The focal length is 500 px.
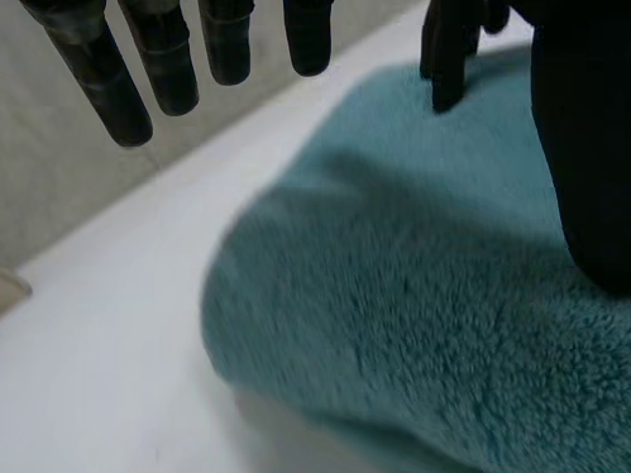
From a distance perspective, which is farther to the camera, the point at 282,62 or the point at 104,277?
the point at 282,62

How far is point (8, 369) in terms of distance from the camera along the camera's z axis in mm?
373

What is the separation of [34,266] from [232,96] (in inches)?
13.89

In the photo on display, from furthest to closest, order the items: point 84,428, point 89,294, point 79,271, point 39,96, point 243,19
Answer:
point 39,96
point 79,271
point 89,294
point 84,428
point 243,19

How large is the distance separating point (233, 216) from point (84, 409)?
0.188 meters

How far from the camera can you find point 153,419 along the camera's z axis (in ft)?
0.789

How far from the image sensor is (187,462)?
206 millimetres

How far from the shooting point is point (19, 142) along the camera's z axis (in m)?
0.618

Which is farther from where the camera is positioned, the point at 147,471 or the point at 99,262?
the point at 99,262

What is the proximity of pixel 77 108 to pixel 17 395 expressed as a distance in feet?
1.400

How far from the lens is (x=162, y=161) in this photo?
0.708m

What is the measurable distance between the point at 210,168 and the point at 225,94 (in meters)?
0.203

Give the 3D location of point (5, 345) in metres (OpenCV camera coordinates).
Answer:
(-0.263, 0.093, 0.419)

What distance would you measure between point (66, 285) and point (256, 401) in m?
0.341

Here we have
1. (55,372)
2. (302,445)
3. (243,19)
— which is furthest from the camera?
(55,372)

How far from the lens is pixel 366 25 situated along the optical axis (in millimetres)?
823

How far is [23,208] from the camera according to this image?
63.4 centimetres

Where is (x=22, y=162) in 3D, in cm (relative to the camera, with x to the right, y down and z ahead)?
(-36.6, -9.2, 62.3)

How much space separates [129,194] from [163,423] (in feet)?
1.678

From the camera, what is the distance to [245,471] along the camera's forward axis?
18.8cm

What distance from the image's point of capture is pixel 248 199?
43.0 centimetres

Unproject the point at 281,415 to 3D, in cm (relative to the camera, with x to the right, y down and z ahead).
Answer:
(-1.4, 7.4, 20.3)
